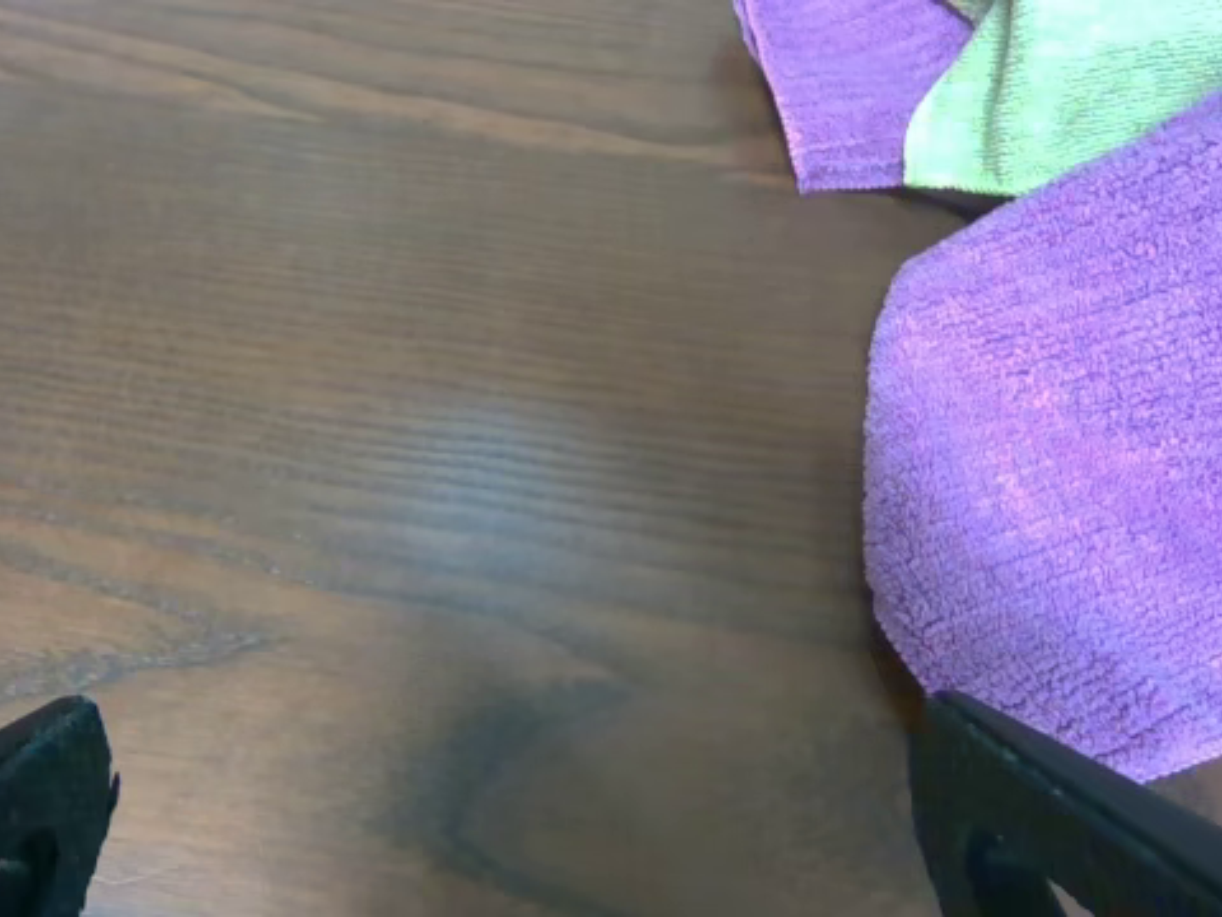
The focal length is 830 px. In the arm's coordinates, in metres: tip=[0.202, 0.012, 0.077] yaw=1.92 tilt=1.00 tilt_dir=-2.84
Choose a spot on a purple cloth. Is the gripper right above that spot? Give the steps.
Purple cloth: pixel (1116, 485)
Spot straight below the gripper: (467, 856)
Offset right in the picture ≈ 0.166 m
Offset up in the picture ≈ 0.087 m
Picture right, in the arm's axes = (cos(yaw), sin(yaw)) = (cos(1.92), sin(1.92)) = (-0.342, 0.940)
Picture up, in the arm's axes = (-sin(yaw), cos(yaw)) = (-0.940, -0.342)
Move = offset right · picture right + offset up · picture up = 0.166 · (-0.342, 0.940) + 0.087 · (-0.940, -0.342) = (-0.139, 0.126) m
Goal = tip + move = (0.202, 0.012) + (-0.139, 0.126) = (0.063, 0.138) m
Length of the move = √((-0.139)² + 0.126²) = 0.188 m
Lined up (within 0.02 m)? 0.188 ≥ 0.02, so no
